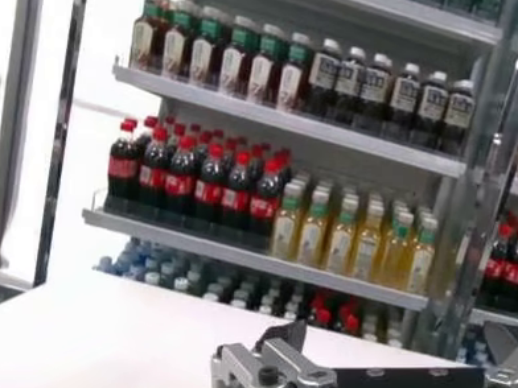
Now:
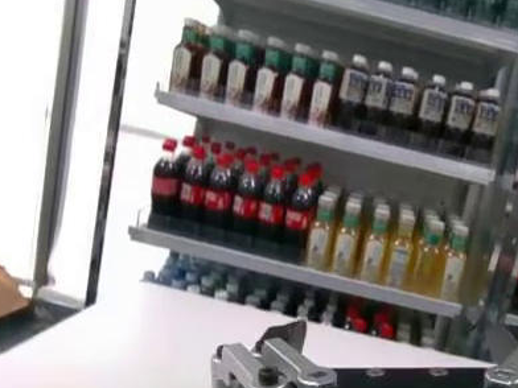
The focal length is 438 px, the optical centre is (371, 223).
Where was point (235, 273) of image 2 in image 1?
[199, 261]
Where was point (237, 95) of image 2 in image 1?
[201, 75]
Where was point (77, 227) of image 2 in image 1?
[33, 208]
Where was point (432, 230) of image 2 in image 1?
[401, 222]
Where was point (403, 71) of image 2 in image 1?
[376, 58]
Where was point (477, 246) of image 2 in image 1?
[447, 239]
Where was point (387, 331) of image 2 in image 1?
[352, 323]
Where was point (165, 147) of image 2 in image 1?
[124, 126]
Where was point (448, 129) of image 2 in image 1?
[420, 120]
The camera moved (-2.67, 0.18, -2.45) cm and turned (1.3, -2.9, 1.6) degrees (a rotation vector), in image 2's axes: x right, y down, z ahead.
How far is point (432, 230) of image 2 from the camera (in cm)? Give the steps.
Match in image 1: (401, 222)
Lens distortion: small
Corrected for the turn = (401, 222) rotated by (-1.3, 2.9, -1.6) degrees = (423, 231)
Shift in x = 423 - 432 = -9 px, too small to triangulate
Depth ~ 114.0 cm
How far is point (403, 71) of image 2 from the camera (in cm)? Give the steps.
Match in image 1: (376, 58)
Lens distortion: small
Corrected for the turn = (376, 58) rotated by (-1.3, 2.9, -1.6) degrees = (394, 69)
Shift in x = 394 - 403 = -9 px, too small to triangulate
Depth ~ 112.2 cm
